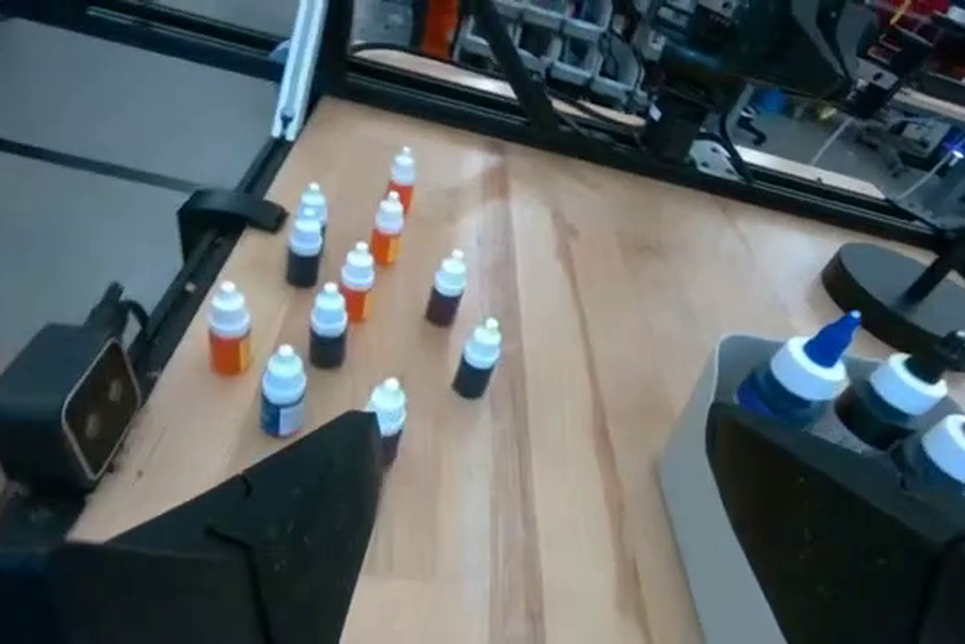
How far must the fingertips go to be at the bottle located at [788, 390] in centimeters? Tell me briefly. The bottle located at [788, 390] is 18.6 centimetres away.
How far forward until the jaws are level with the blue-tipped located at [824, 347] in centimeters? Tell me briefly. Around 12.9 centimetres to go.
Give me the side offset to the blue-tipped located at [824, 347], measured from the fingertips. Answer in centimeters. Tell me briefly. About 13.0 centimetres right.
